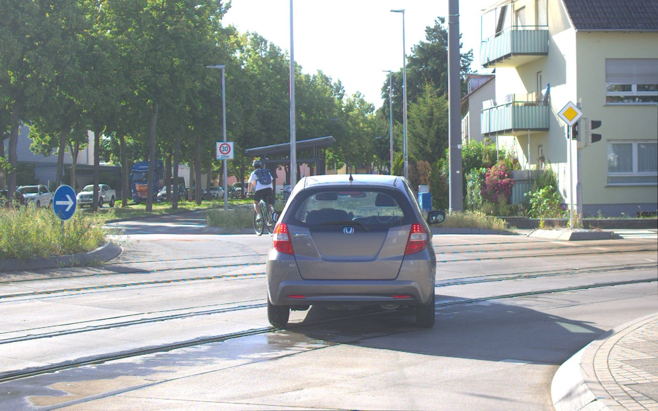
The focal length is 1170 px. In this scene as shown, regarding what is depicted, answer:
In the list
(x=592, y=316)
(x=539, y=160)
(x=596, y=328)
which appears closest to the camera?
(x=596, y=328)

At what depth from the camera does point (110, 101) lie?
51275 millimetres

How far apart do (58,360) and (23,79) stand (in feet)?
133

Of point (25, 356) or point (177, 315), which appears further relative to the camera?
point (177, 315)

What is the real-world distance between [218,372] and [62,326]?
3.19 meters

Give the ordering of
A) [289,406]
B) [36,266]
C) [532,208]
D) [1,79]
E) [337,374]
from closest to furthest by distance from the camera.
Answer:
[289,406]
[337,374]
[36,266]
[532,208]
[1,79]

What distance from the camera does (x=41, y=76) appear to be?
47.0m

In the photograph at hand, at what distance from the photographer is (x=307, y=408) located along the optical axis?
7.92 meters

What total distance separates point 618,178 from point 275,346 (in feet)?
102

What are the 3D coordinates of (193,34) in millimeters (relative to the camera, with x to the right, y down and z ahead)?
(-6225, -7742, 54937)

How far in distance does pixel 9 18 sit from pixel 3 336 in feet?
123

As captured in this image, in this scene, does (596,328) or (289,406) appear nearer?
(289,406)

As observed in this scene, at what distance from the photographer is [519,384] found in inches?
345

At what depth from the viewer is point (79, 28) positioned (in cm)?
4925

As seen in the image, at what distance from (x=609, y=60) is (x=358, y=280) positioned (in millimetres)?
30816

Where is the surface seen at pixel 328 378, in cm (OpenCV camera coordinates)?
(1, 135, 903)

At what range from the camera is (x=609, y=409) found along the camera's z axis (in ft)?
23.3

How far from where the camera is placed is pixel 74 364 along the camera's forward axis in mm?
9648

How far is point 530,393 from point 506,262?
11.5 metres

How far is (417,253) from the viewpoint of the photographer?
11.0 metres

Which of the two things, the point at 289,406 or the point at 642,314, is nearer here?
the point at 289,406

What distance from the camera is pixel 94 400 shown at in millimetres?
8211

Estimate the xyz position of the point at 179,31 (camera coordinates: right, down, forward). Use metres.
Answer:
(-6.83, -7.85, 54.59)
